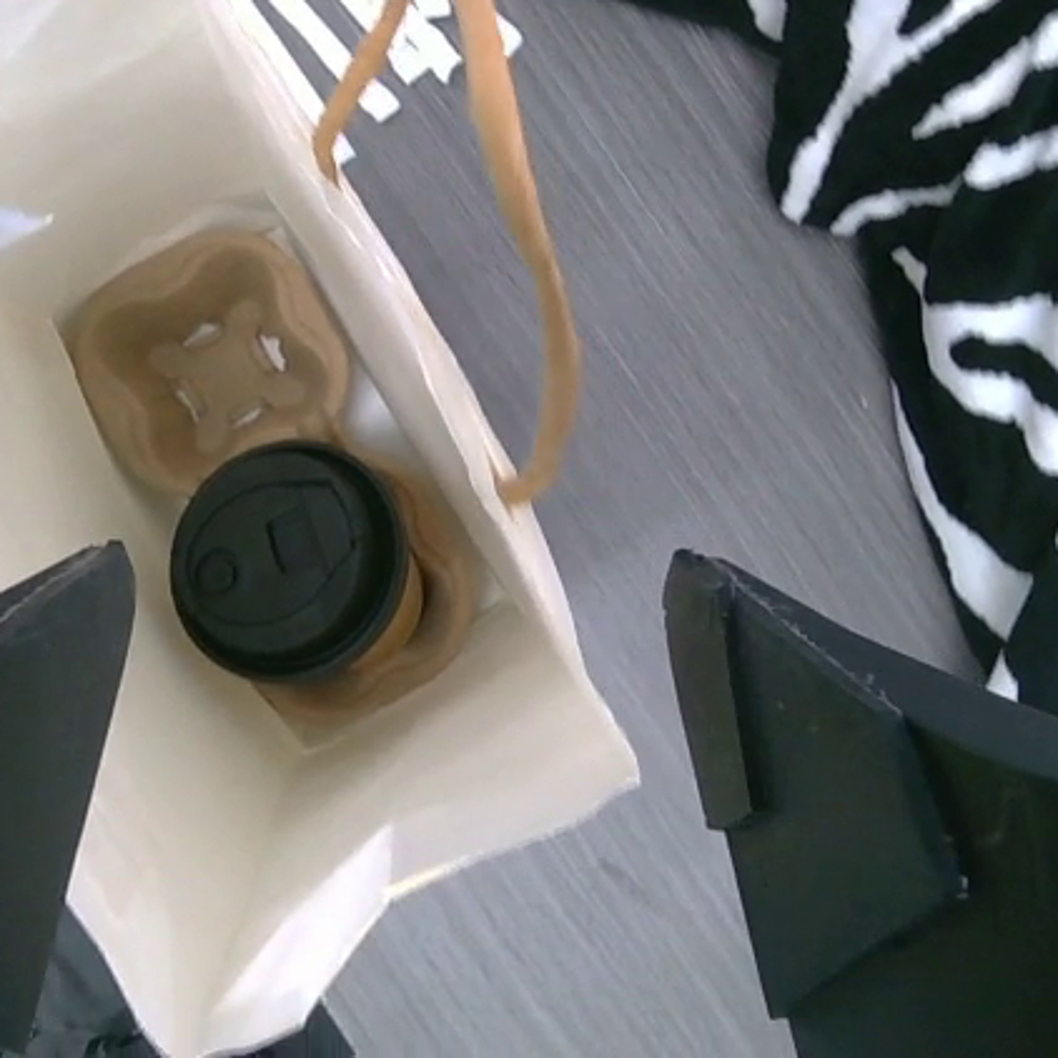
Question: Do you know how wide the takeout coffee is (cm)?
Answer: 8.6 cm.

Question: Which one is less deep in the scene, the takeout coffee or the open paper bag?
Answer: The open paper bag.

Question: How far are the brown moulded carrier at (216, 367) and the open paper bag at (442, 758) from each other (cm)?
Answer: 24.1 cm.

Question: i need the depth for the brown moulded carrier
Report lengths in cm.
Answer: 45.8 cm.

